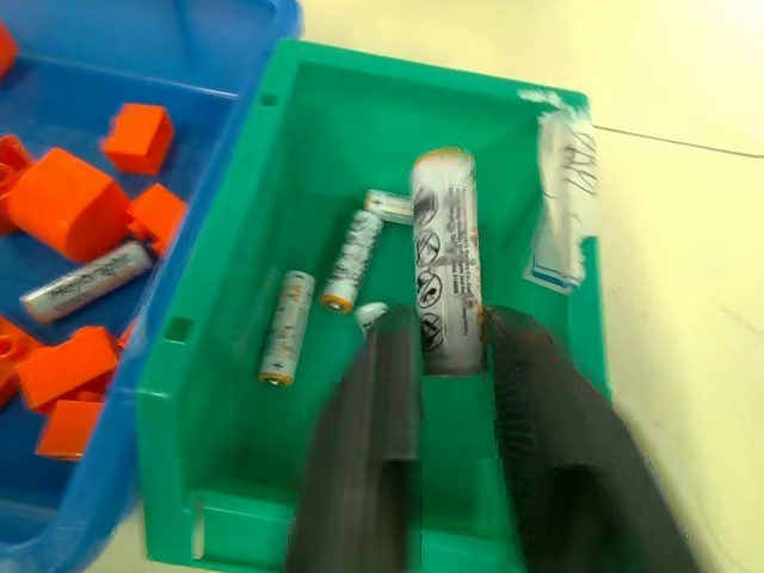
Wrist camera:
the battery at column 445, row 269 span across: 15 mm
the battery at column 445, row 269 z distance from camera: 105 mm
